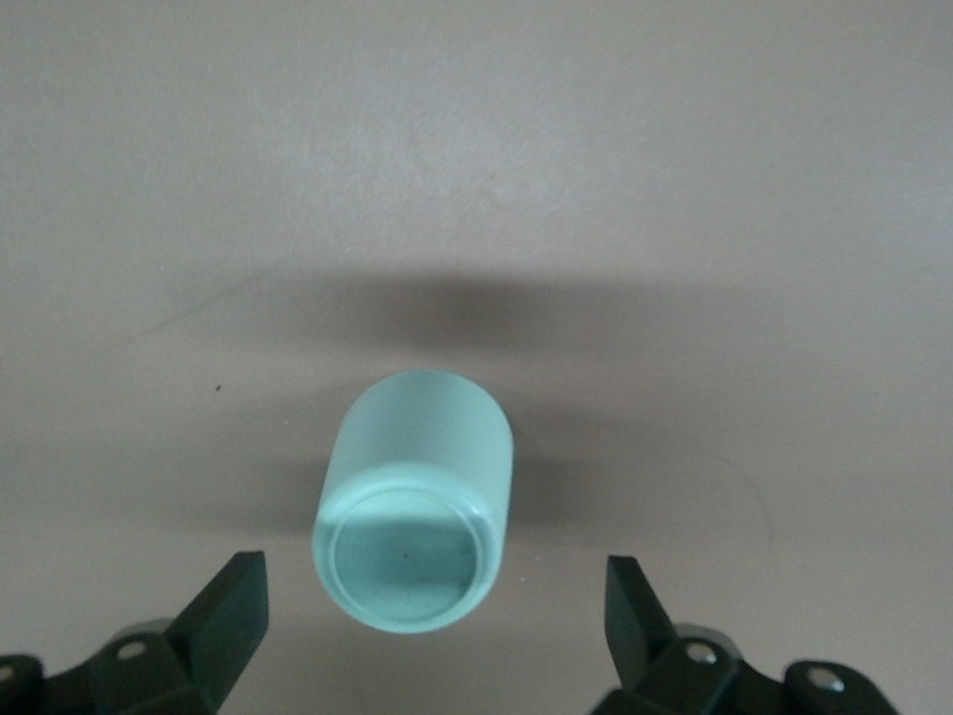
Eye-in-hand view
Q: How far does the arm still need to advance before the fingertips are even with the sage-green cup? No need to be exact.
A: ~7 mm.
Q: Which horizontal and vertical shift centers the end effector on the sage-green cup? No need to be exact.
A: Left by 7 mm, up by 18 mm.
